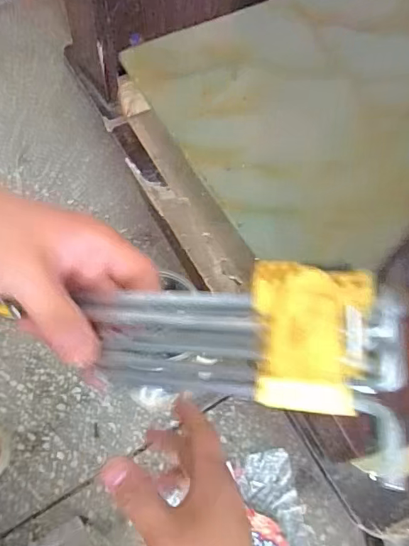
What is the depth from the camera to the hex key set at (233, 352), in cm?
20.8
